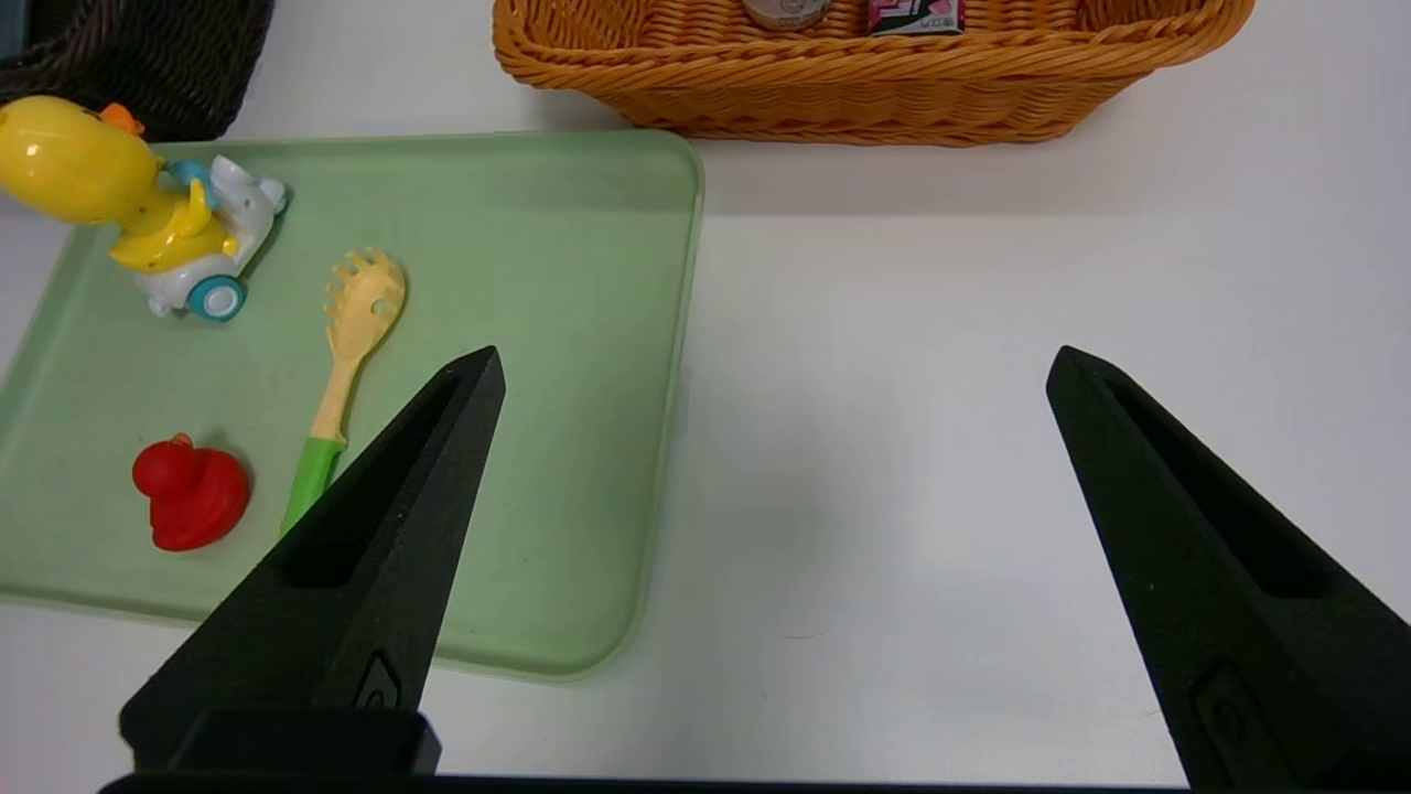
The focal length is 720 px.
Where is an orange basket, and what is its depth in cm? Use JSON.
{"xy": [870, 89], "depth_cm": 30.7}
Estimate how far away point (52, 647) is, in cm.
34.0
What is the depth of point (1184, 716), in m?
0.089
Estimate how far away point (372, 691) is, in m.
0.078
